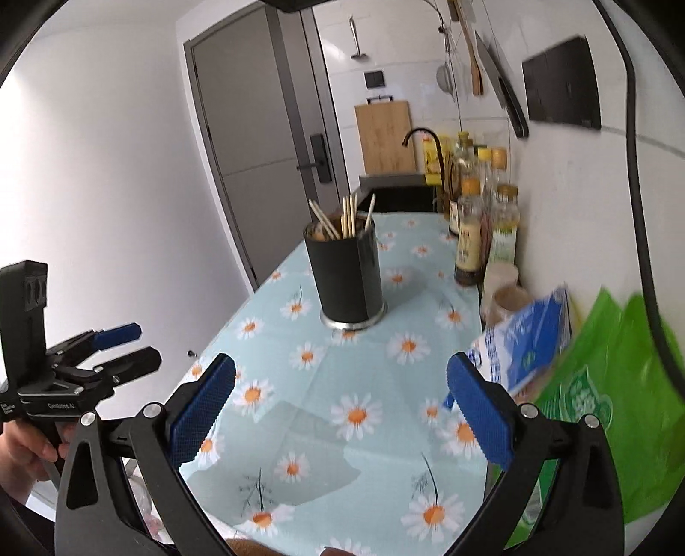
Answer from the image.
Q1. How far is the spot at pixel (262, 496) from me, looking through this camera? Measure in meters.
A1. 0.215 meters

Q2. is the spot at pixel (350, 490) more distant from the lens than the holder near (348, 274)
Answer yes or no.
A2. no

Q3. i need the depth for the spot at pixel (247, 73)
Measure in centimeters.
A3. 108.8 centimeters

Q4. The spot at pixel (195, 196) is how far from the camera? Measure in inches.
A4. 59.6 inches

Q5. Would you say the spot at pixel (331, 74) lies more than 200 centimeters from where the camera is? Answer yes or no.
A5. no

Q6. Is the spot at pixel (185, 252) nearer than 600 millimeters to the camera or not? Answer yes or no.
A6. no

